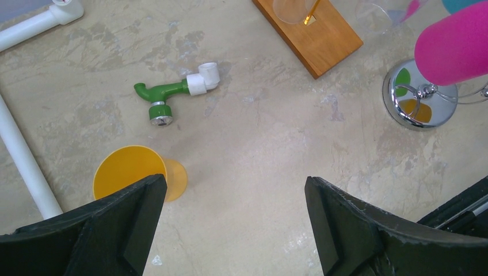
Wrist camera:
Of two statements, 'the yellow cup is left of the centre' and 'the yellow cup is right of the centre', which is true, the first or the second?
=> The first.
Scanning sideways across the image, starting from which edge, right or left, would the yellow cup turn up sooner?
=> Left.
